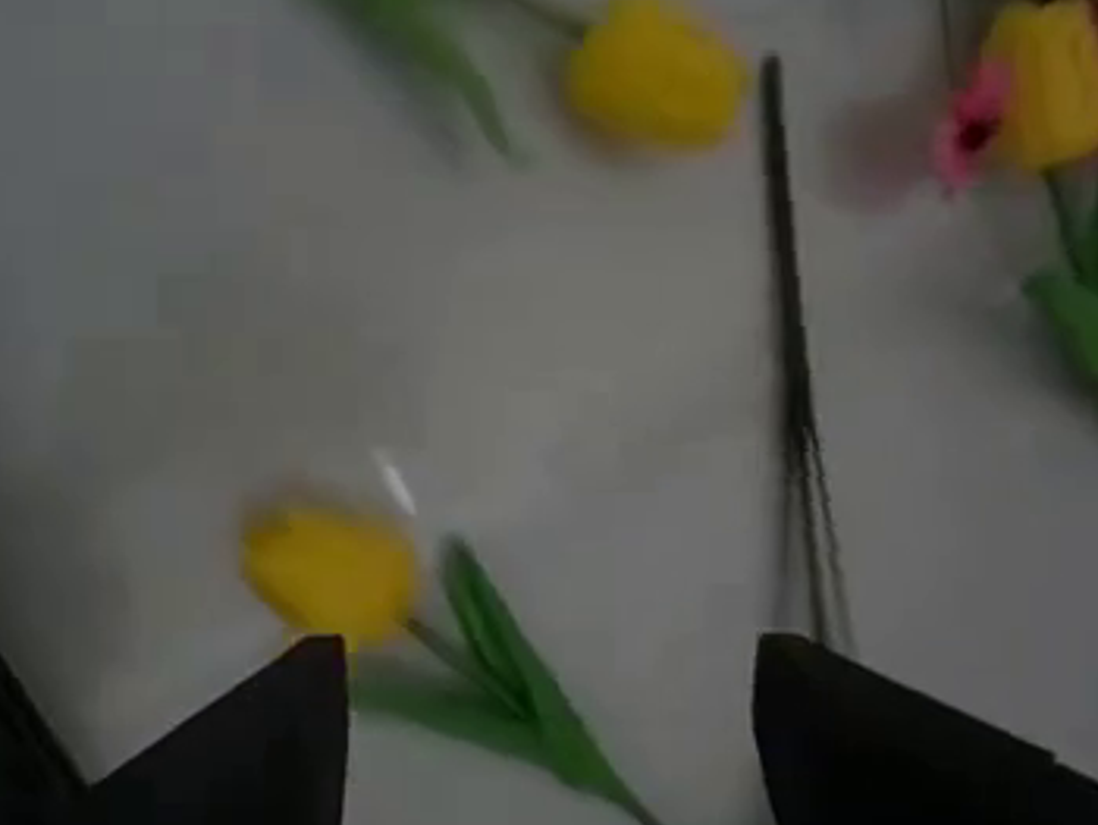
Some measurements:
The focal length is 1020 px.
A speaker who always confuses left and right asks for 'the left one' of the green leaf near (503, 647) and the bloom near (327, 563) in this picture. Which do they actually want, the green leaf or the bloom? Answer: The green leaf
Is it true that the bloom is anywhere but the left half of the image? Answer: No
